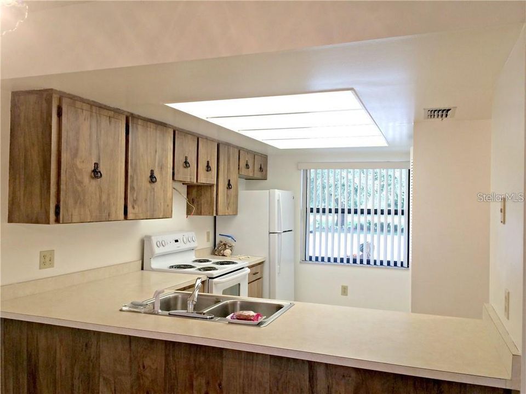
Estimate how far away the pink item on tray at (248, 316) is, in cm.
207.2
